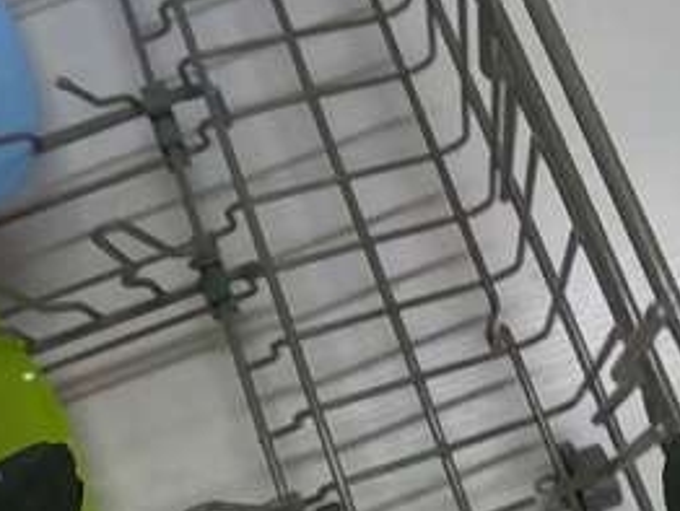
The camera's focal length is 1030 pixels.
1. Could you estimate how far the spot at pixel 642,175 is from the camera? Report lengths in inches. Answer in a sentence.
Measured from the camera, the spot at pixel 642,175 is 17.7 in away.
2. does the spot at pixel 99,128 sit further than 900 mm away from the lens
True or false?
False.
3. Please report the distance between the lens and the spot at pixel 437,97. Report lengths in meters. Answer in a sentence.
The distance from the camera to the spot at pixel 437,97 is 0.465 m.
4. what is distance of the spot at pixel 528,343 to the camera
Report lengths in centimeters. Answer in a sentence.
The depth of the spot at pixel 528,343 is 42.7 cm.
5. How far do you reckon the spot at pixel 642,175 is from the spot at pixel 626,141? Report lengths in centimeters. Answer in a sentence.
The vector from the spot at pixel 642,175 to the spot at pixel 626,141 has a length of 1.7 cm.
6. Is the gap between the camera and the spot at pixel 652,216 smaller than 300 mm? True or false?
False.
